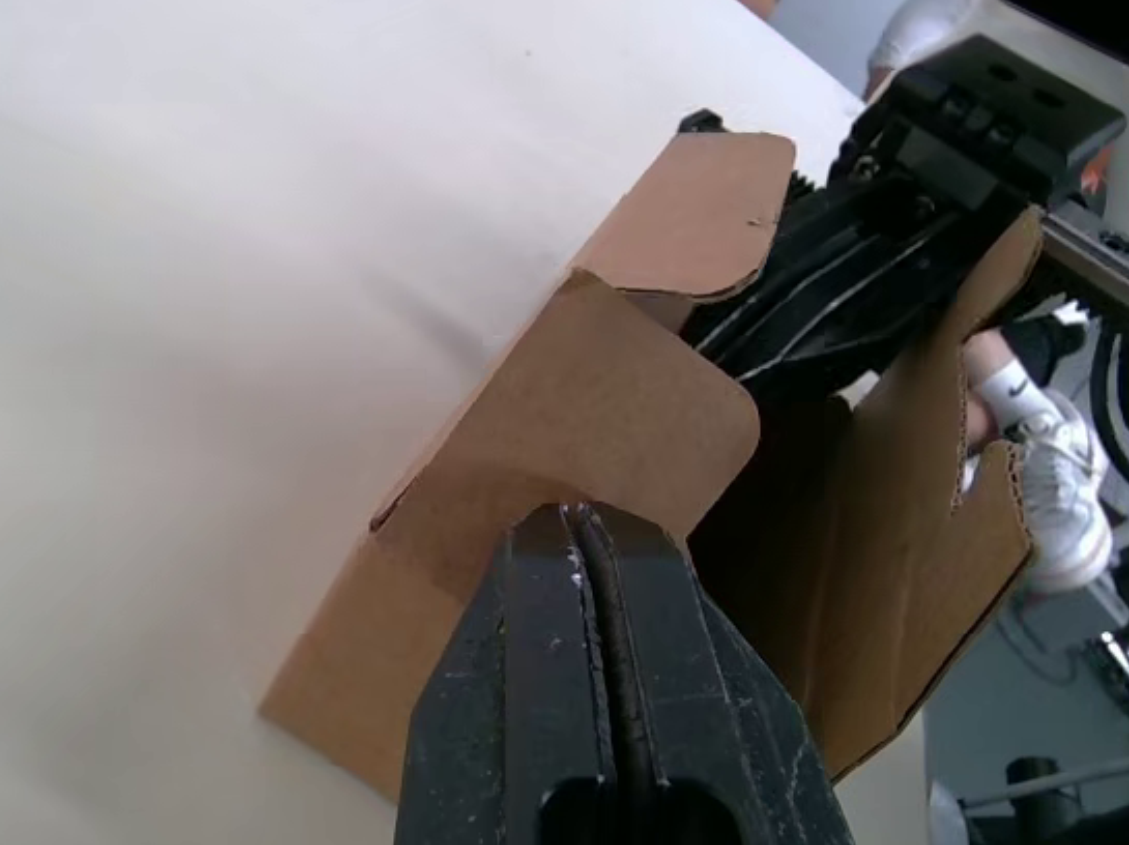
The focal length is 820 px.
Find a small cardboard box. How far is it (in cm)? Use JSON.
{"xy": [597, 406], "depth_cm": 10.1}
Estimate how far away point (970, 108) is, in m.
0.144
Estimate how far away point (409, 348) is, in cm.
21.2
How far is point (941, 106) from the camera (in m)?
0.147
